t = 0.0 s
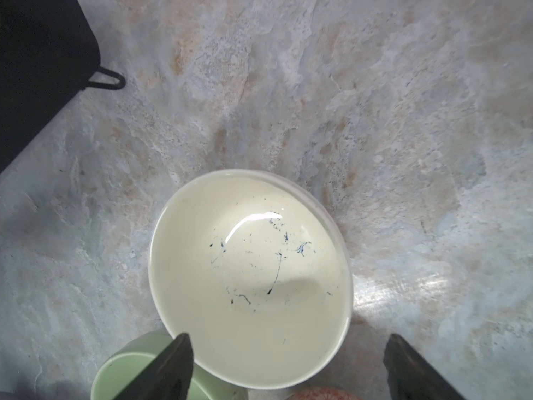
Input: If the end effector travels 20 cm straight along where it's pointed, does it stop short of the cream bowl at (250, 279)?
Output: no
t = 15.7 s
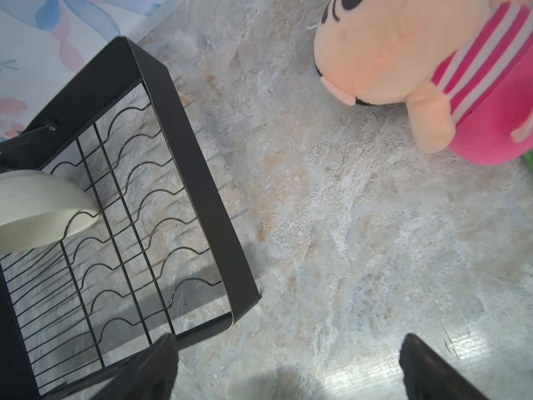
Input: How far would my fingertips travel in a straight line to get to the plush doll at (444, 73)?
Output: The gap is 18.4 cm.
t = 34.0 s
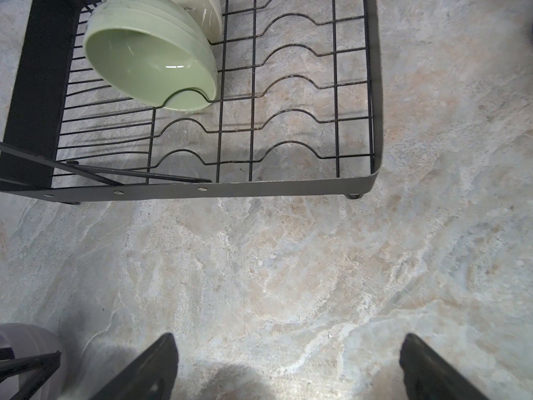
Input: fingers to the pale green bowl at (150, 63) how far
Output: approx 30.8 cm
